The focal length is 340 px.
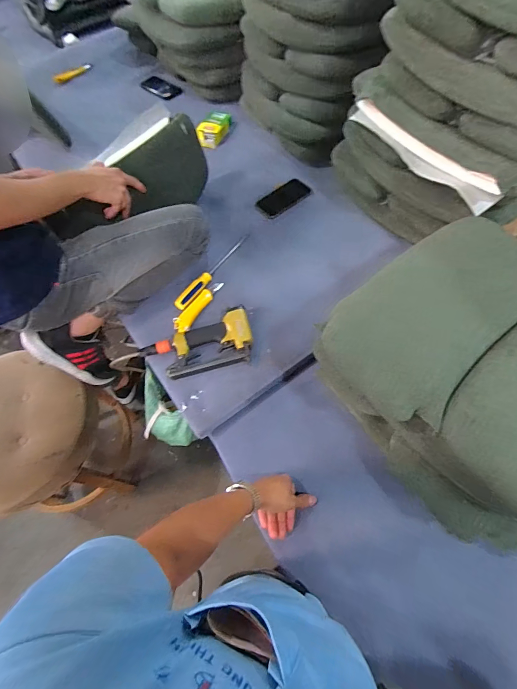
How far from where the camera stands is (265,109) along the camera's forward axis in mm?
1066

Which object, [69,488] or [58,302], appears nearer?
[58,302]

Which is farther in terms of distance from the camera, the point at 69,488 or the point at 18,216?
the point at 69,488

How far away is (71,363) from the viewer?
863mm

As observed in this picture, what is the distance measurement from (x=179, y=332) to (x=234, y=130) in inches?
30.93

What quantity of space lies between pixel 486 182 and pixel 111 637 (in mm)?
826

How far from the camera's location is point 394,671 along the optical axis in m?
0.539

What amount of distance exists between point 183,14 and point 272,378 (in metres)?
1.174

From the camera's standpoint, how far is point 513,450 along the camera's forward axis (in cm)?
46.9

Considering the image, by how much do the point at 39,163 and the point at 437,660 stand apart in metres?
1.597

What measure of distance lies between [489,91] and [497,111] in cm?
3.6

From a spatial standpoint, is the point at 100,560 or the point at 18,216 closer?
the point at 100,560

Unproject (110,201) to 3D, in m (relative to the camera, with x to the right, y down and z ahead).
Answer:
(-0.327, -0.318, 0.754)

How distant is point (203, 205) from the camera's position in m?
0.946

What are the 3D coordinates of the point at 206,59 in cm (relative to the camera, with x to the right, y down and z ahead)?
(-17.3, -95.7, 114.0)

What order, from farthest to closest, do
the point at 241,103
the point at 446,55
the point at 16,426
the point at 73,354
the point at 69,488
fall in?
the point at 69,488 → the point at 241,103 → the point at 16,426 → the point at 73,354 → the point at 446,55

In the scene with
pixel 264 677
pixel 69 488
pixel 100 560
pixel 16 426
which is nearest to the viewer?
pixel 264 677

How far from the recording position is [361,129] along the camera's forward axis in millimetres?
791

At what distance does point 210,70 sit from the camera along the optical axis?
1161 mm

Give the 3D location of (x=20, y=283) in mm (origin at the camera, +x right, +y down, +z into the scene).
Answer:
(-488, -125, 698)

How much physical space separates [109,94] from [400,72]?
111.3cm

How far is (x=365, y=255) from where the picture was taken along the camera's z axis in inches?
34.53

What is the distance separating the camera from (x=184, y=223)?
2.625 ft
